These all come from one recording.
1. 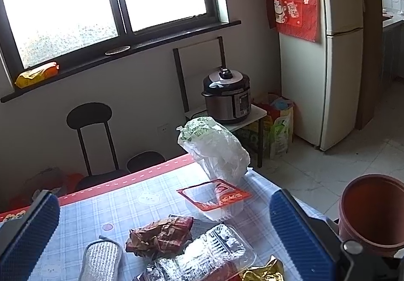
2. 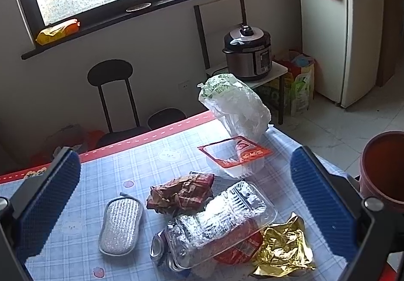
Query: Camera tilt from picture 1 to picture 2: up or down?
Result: down
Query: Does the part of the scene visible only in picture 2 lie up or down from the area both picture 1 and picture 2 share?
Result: down
